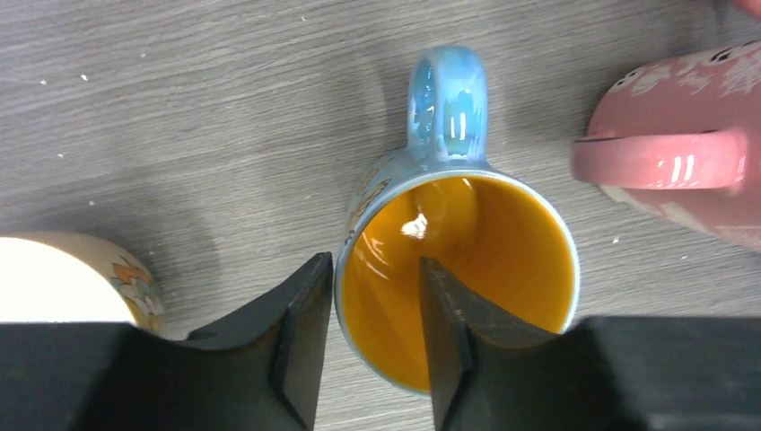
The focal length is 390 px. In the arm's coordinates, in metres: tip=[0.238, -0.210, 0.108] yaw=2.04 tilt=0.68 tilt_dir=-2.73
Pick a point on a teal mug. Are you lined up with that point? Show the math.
Teal mug: at (437, 206)
Spot straight below the gripper: (369, 229)
Error right in the picture: about 0.037 m
Error up in the picture: about 0.011 m
Picture right, in the arm's axes = (cos(yaw), sin(yaw)) = (cos(2.04), sin(2.04)) = (-0.452, 0.892)
Picture up, in the arm's axes = (-sin(yaw), cos(yaw)) = (-0.892, -0.452)
Move = error right * picture right + error up * picture up = 0.037 * (-0.452, 0.892) + 0.011 * (-0.892, -0.452) = (-0.027, 0.028) m
Goal = tip + move = (0.238, -0.210) + (-0.027, 0.028) = (0.211, -0.182) m
Length of the move = sqrt((-0.027)^2 + 0.028^2) = 0.039 m
Lined up (within 0.02 m)? 0.039 >= 0.02, so no
